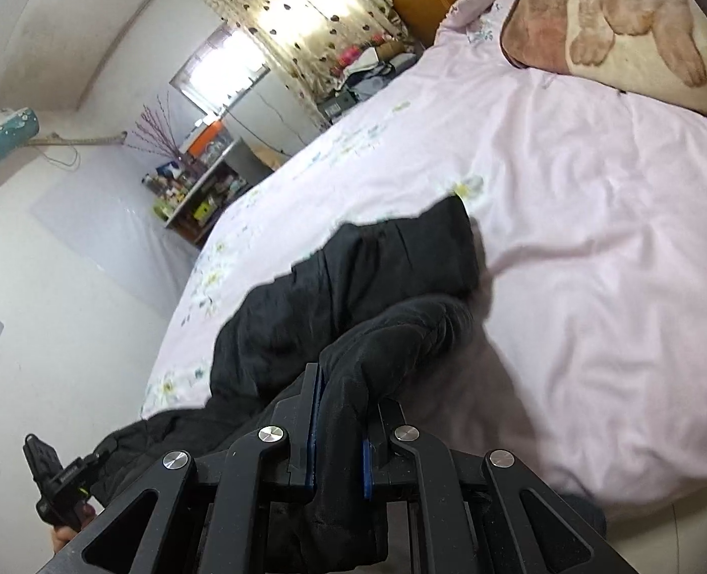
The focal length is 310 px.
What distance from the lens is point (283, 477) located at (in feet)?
0.211

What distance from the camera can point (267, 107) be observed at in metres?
1.850

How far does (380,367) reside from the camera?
0.104 m

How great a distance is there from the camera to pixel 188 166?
6.320ft

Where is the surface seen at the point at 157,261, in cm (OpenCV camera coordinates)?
(-125.6, -17.1, 171.0)

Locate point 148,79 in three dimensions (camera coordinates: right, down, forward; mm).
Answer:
(-1464, -1547, 1508)

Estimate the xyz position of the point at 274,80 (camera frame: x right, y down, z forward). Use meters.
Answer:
(-0.507, -1.398, 1.709)

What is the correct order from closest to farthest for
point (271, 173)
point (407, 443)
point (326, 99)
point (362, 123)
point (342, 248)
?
point (407, 443) < point (342, 248) < point (362, 123) < point (326, 99) < point (271, 173)

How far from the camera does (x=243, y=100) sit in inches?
70.52

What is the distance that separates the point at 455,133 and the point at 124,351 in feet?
5.616

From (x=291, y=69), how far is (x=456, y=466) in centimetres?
211.0

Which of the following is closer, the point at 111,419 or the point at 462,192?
the point at 462,192

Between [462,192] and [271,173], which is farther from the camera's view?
[271,173]

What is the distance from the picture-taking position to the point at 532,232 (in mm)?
323

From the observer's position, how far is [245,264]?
2.738 feet

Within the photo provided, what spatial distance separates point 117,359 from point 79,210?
977 millimetres

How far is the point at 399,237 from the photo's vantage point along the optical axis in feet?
1.240

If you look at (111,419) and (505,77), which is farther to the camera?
(111,419)

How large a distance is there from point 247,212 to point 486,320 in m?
1.091

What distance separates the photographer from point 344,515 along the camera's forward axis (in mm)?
70

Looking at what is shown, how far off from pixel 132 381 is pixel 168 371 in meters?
0.858

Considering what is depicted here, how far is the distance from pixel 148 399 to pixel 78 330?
2.953 feet

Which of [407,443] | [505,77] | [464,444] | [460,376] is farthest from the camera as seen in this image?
[505,77]
